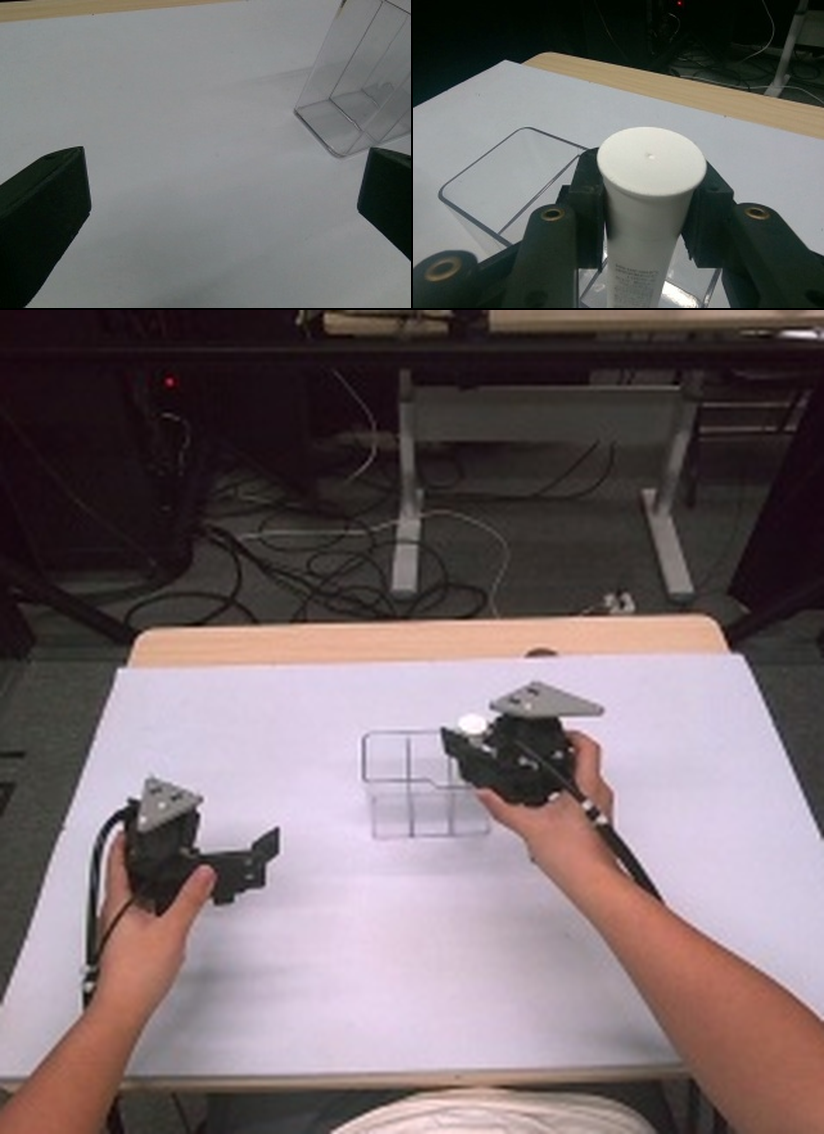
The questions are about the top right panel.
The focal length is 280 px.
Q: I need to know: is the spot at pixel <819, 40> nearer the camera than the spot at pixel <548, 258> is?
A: no
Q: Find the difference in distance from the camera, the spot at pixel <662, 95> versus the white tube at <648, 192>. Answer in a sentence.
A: Along the optical axis, the spot at pixel <662, 95> is offset behind the white tube at <648, 192> by 13.3 inches.
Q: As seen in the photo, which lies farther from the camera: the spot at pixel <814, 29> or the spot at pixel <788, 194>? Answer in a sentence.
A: Depth comparison of the spot at pixel <814, 29> and the spot at pixel <788, 194>: the farther is the spot at pixel <814, 29>.
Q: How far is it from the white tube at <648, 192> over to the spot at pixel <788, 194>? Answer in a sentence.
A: The vector from the white tube at <648, 192> to the spot at pixel <788, 194> has a length of 8.4 inches.
